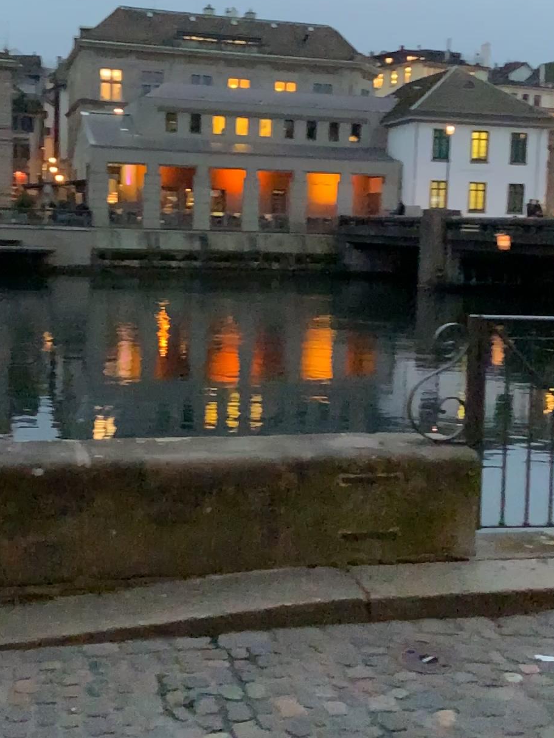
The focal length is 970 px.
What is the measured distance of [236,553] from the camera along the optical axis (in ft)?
13.1

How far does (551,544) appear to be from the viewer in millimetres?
4369

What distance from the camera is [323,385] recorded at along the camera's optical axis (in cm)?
426

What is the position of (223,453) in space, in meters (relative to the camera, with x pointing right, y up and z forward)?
(-0.22, -0.35, 4.06)

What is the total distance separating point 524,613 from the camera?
3.86 meters

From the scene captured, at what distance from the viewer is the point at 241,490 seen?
3.99m

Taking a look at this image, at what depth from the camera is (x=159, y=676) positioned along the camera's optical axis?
3.22 metres

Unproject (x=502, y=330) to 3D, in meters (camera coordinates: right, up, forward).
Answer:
(1.01, 0.17, 4.38)

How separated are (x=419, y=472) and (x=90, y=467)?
55.1 inches

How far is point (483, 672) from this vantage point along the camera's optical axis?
331cm

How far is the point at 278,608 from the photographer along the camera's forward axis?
149 inches

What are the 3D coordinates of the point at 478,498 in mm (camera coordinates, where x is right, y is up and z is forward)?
(890, -571, 4360)

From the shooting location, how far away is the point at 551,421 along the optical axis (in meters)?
4.42
